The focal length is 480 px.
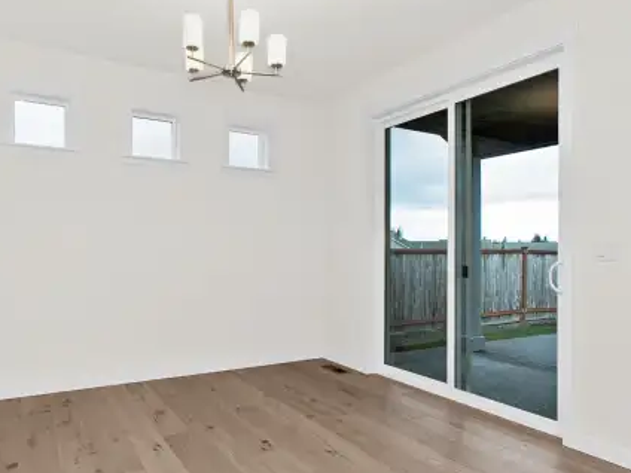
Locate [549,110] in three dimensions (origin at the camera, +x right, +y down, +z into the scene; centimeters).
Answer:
(157, -84, 329)

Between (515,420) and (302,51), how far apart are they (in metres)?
3.25

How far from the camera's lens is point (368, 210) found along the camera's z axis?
4.85 m

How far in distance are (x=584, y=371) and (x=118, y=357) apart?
362cm

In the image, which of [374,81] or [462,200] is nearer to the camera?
[462,200]

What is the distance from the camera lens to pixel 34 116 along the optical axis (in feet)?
13.1

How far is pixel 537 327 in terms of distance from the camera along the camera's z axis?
11.4ft

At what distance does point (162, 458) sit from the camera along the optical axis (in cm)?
273

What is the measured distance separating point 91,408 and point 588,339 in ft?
11.3

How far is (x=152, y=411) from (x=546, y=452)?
2.65 meters

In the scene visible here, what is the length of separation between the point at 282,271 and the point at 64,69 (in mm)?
2775

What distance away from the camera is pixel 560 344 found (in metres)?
3.08

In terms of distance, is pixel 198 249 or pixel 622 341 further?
pixel 198 249

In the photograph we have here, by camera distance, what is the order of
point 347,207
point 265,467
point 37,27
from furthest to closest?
point 347,207 > point 37,27 > point 265,467

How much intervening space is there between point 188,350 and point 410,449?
8.11ft

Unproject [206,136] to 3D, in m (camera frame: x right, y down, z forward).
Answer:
(-1.08, -0.99, 4.73)

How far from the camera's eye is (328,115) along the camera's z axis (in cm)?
543

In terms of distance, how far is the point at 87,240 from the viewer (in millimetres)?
4119

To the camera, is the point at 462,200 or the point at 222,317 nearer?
the point at 462,200

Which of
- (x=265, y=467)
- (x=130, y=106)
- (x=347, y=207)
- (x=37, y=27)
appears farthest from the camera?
(x=347, y=207)

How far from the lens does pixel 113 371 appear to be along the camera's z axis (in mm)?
4209

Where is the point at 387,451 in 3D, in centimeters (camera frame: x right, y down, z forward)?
(43, 128, 288)

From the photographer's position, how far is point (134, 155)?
436 centimetres
